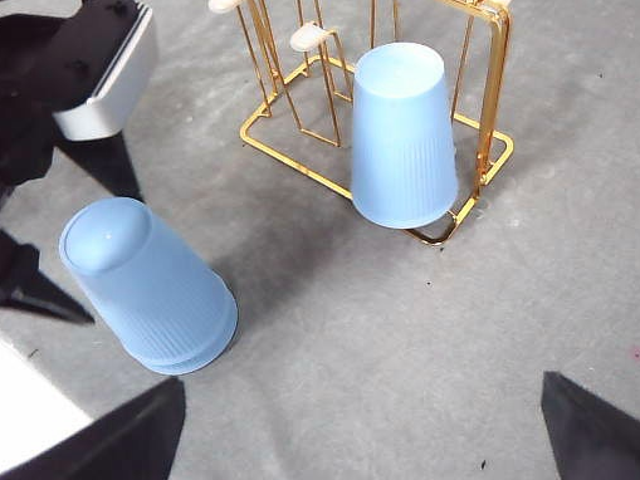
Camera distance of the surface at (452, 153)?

roughly 38.6 centimeters

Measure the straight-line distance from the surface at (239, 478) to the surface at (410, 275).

roughly 19.0 centimeters

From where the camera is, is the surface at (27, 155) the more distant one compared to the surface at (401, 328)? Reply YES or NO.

NO

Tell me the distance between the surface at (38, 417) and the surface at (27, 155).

roughly 23.3 centimeters

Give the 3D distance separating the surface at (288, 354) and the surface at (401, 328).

roughly 8.7 centimeters

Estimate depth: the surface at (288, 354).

roughly 42.2 centimeters

